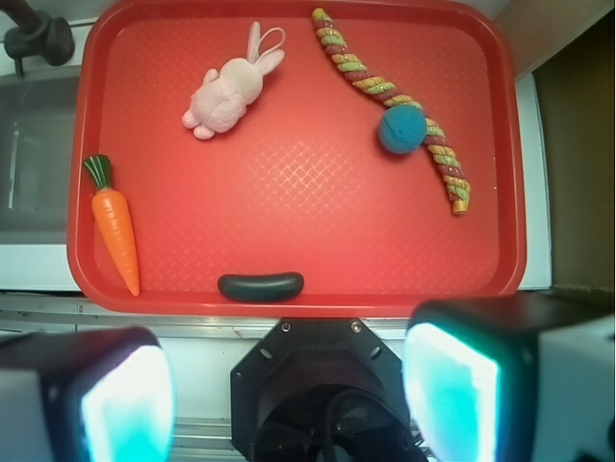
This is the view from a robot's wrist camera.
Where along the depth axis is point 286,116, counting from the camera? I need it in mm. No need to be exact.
297 millimeters

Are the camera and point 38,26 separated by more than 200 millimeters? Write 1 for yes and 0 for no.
1

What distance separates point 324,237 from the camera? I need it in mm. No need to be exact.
292 millimeters

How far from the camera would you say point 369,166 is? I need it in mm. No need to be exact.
296 millimeters

